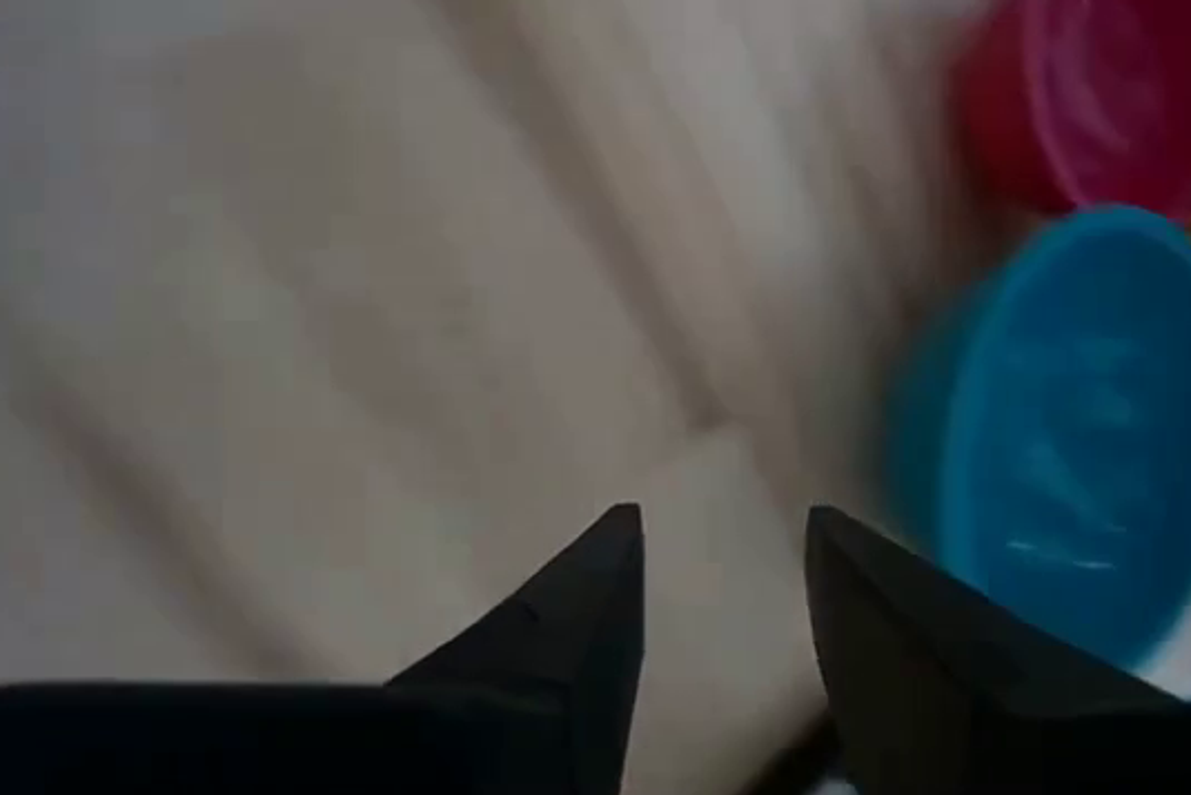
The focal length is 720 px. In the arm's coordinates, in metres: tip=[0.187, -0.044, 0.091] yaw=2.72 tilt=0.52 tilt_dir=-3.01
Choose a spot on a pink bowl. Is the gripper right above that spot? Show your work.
Pink bowl: at (1096, 101)
Spot straight below the gripper: (521, 434)
Offset right in the picture ≈ 0.217 m
Offset up in the picture ≈ 0.117 m
Picture right, in the arm's axes = (cos(yaw), sin(yaw)) = (cos(2.72), sin(2.72)) = (-0.912, 0.409)
Picture up, in the arm's axes = (-sin(yaw), cos(yaw)) = (-0.409, -0.912)
Move = offset right × picture right + offset up × picture up = 0.217 × (-0.912, 0.409) + 0.117 × (-0.409, -0.912) = (-0.246, -0.018) m
New position = tip + move = (0.187, -0.044) + (-0.246, -0.018) = (-0.059, -0.062) m
Length of the move = √((-0.246)² + (-0.018)²) = 0.247 m
Lined up (within 0.02 m)? 0.247 ≥ 0.02, so no
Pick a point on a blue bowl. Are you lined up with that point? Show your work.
Blue bowl: at (1085, 424)
Spot straight below the gripper: (521, 434)
Offset right in the picture ≈ 0.223 m
Offset up in the picture ≈ -0.006 m
Picture right, in the arm's axes = (cos(yaw), sin(yaw)) = (cos(2.72), sin(2.72)) = (-0.912, 0.409)
Picture up, in the arm's axes = (-sin(yaw), cos(yaw)) = (-0.409, -0.912)
Move = offset right × picture right + offset up × picture up = 0.223 × (-0.912, 0.409) + (-0.006) × (-0.409, -0.912) = (-0.201, 0.097) m
New position = tip + move = (0.187, -0.044) + (-0.201, 0.097) = (-0.014, 0.053) m
Length of the move = √((-0.201)² + 0.097²) = 0.223 m
Lined up (within 0.02 m)? 0.223 ≥ 0.02, so no
